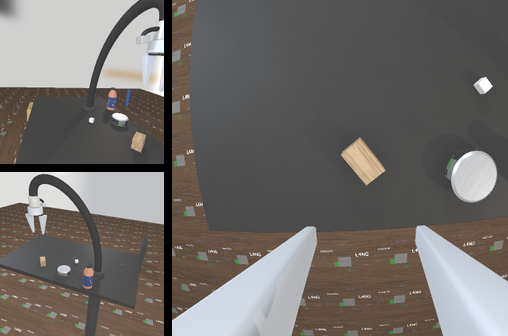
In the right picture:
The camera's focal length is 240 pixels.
Query: From where this photo was taken, how far away is the point at (249, 248) (centimetres)? Use a full sentence.
Result: The point at (249, 248) appears at a camera distance of 146.3 cm.
Query: How far is the point at (249, 248) to the can seen at (471, 175) (centimetres)? Use a full sentence.
Result: Between the point at (249, 248) and the can seen at (471, 175), the distance is 147.8 cm.
Query: Q: distance between the point at (410, 62) and the block seen at (363, 161) (centimetres)? Use a full sentence.
Result: Between the point at (410, 62) and the block seen at (363, 161), the distance is 17.4 cm.
Query: What depth would a depth sensor at the camera report for the can seen at (471, 175) (centimetres)? Use a full sentence.
Result: The camera sees the can seen at (471, 175) at a depth of 33.3 cm.
